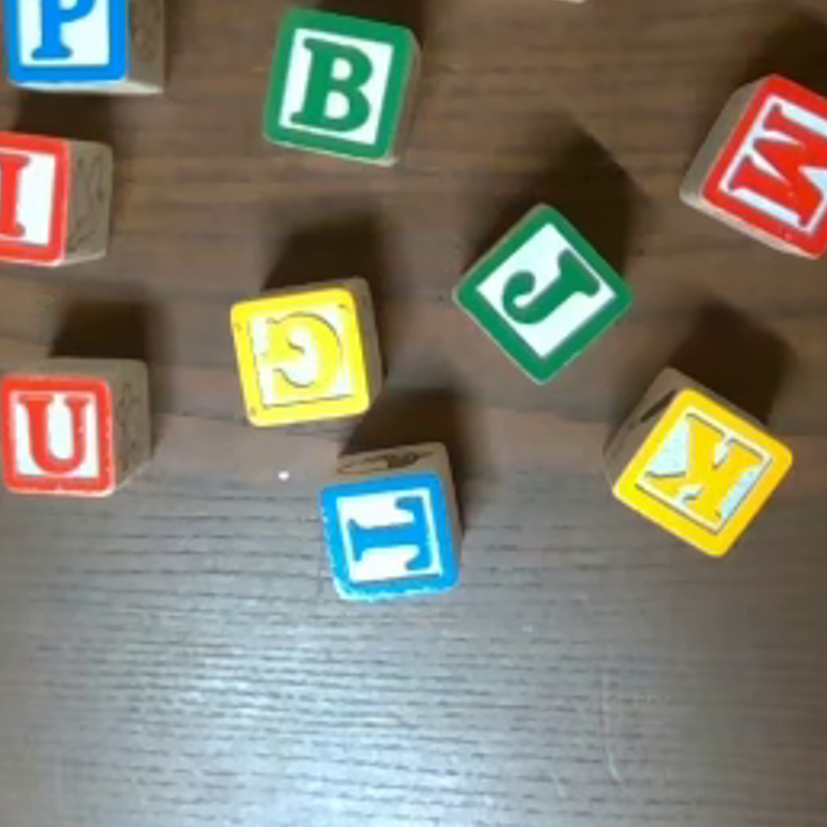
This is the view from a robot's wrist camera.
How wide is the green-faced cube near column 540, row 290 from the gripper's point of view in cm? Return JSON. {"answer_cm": 3.0}
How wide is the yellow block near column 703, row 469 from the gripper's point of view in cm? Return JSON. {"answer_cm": 3.0}
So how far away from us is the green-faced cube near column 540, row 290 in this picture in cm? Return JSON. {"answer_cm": 23.7}
